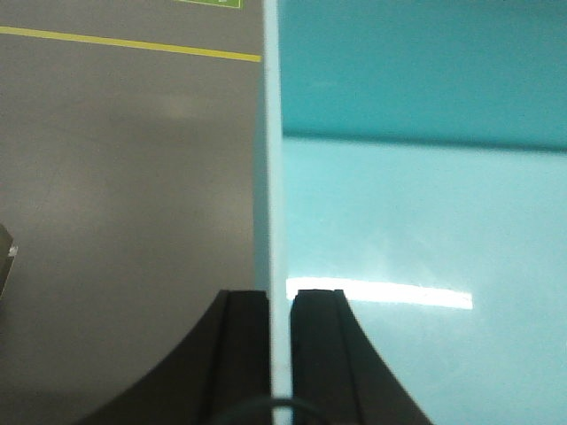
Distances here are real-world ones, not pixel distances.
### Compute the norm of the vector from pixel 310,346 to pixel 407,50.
175 mm

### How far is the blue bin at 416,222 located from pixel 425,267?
23 mm

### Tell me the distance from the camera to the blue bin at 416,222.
227 mm

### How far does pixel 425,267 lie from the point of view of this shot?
223 mm

